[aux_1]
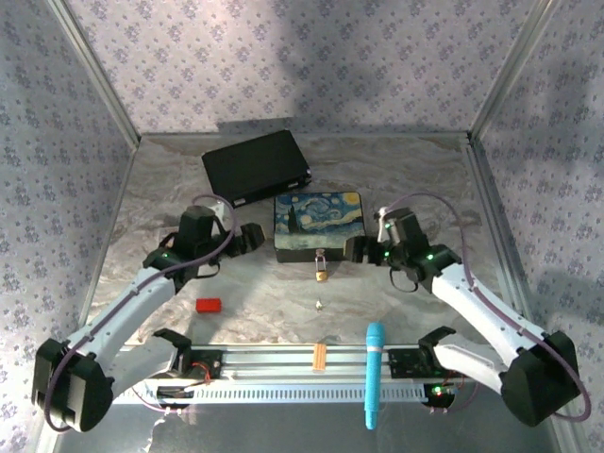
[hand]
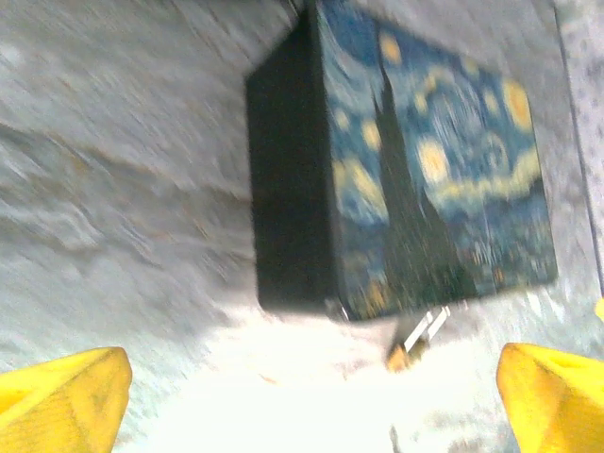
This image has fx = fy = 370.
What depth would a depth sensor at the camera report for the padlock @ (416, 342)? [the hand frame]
Approximately 28.9 cm.
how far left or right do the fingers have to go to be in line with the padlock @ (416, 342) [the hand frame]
8.2 cm to the right, more or less.
